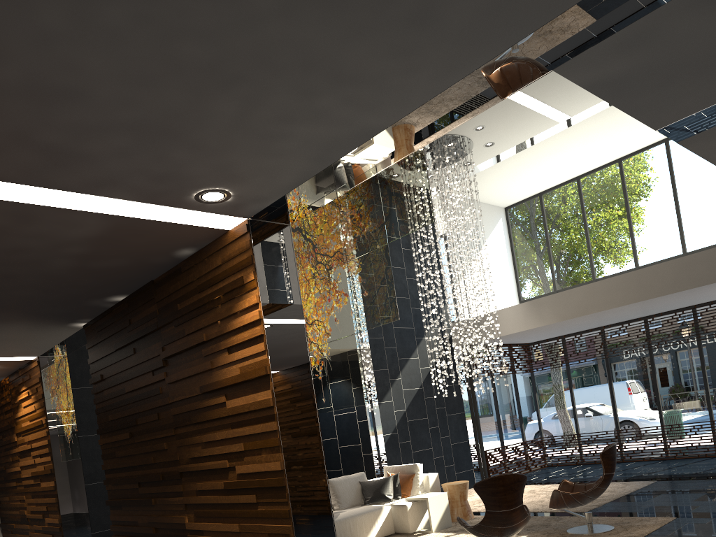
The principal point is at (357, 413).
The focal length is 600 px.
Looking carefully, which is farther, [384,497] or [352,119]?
[384,497]

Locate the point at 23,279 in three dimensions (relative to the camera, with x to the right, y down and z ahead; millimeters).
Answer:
(-2234, -895, 4026)

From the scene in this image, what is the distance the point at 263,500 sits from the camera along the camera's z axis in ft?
12.0

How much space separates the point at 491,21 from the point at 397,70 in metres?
0.38

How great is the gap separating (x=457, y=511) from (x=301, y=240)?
15.3 ft

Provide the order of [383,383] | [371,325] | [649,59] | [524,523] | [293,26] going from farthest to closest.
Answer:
[383,383], [524,523], [371,325], [649,59], [293,26]

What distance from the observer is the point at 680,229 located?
36.3 ft

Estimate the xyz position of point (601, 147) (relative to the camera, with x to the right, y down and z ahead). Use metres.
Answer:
(4.50, -4.90, 11.13)

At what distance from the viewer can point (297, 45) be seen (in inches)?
80.3

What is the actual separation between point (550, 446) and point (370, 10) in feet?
40.5

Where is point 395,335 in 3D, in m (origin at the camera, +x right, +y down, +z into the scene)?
(0.66, -1.37, 10.71)

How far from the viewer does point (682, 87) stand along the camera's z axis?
273 centimetres

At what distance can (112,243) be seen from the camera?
362cm

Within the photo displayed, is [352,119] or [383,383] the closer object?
[352,119]

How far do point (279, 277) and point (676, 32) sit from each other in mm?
2252

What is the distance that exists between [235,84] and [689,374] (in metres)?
11.2

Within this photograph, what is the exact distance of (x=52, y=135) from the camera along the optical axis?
236cm

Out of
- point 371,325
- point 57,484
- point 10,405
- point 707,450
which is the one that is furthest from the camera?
point 707,450

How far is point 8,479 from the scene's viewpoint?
806 centimetres

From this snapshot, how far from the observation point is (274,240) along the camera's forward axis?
3.65m

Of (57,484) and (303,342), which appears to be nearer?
(303,342)

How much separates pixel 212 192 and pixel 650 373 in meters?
10.7

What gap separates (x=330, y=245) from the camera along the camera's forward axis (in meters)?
4.86
